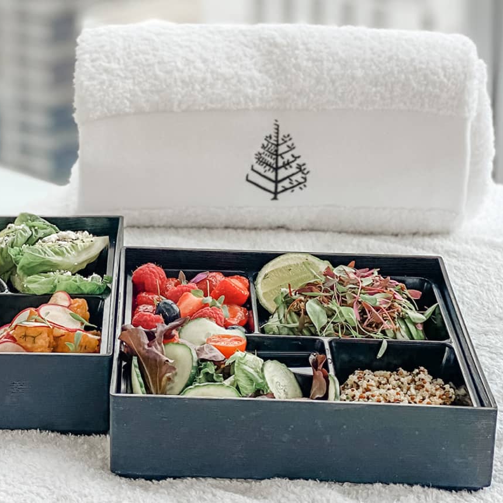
Let me know the depth of the microgreen garnish near column 349, row 307. Give it in mm.
1060 mm

Tell me the distance from the viewpoint to the lime wedge near column 286, row 275. Give it in mm.
1109 mm

Camera-to-black bento box near column 311, row 422 range (mm)?
955 mm

